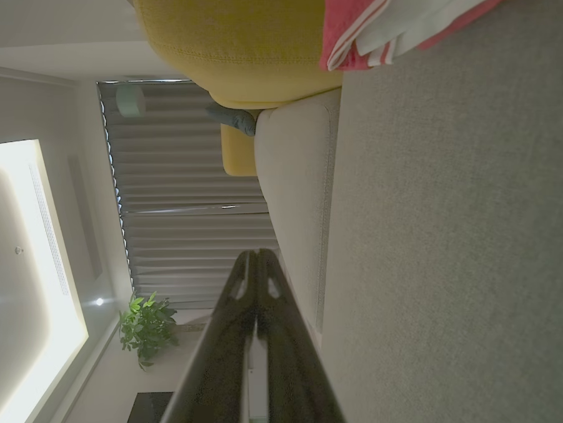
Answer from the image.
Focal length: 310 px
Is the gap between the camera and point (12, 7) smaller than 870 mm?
No
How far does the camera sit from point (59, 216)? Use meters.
Roughly 2.978 m
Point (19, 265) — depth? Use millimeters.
Roughly 2431 mm
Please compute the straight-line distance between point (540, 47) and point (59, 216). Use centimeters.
Roughly 372.2 cm
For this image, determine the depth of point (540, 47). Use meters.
Roughly 0.132 m
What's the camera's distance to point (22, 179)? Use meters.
Roughly 2.491 m
